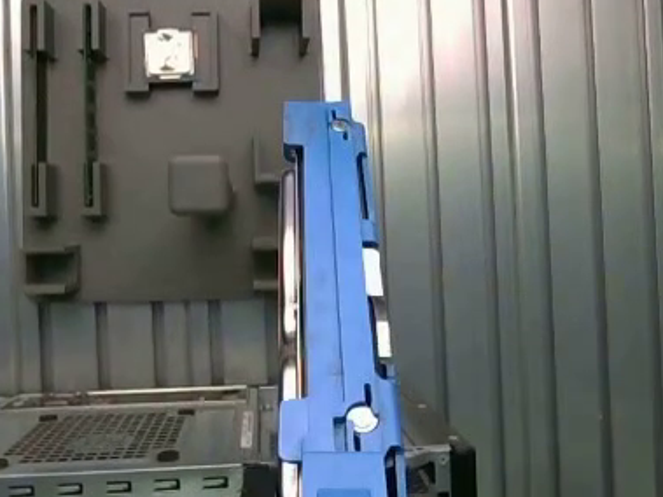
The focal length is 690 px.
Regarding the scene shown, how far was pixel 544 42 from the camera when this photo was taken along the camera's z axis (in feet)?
1.67

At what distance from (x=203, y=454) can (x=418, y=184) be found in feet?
0.83

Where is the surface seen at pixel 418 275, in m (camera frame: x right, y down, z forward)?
(0.062, 0.019, 0.500)

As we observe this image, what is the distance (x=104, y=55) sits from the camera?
1.495 feet

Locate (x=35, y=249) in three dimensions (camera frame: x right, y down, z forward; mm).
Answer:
(-188, 1, 428)

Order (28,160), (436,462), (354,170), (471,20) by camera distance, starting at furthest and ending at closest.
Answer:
(471,20)
(28,160)
(436,462)
(354,170)

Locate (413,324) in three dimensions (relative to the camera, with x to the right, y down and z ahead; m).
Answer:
(0.058, 0.054, 0.500)

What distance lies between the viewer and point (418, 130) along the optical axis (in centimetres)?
49.9

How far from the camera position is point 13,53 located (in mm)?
468

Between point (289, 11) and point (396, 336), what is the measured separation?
240 mm

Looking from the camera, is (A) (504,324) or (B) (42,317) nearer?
(B) (42,317)

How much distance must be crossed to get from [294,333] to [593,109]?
0.42m

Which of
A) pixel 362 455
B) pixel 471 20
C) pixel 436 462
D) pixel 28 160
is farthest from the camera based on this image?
pixel 471 20

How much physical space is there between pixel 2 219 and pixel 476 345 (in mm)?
348

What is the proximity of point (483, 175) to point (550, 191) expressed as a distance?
50 mm

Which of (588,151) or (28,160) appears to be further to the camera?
(588,151)

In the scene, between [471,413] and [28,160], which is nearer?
[28,160]

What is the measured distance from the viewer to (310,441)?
14.2 cm

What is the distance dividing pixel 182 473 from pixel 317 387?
188mm

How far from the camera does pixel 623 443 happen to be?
1.697 feet

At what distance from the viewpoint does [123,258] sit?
470 mm

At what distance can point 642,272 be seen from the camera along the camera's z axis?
51.8 cm

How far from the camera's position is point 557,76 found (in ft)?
1.67
